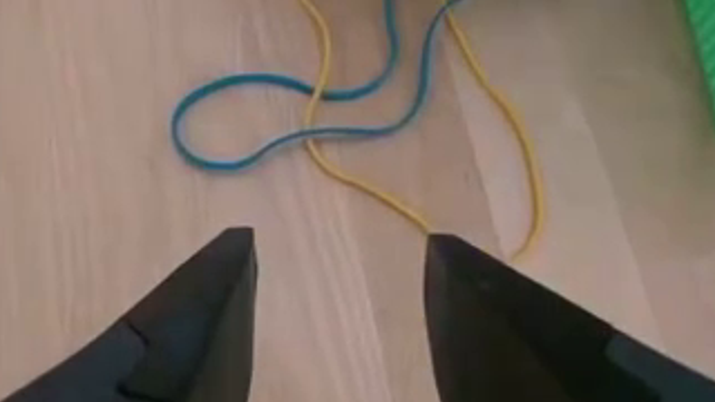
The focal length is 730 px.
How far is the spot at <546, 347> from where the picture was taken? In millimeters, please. 75
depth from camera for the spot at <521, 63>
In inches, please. 10.7
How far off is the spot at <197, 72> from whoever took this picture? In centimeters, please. 24.1
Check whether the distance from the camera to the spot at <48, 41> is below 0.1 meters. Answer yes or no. No.
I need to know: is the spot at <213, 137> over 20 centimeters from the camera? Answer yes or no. Yes.
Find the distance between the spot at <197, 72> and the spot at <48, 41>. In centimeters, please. 5.2
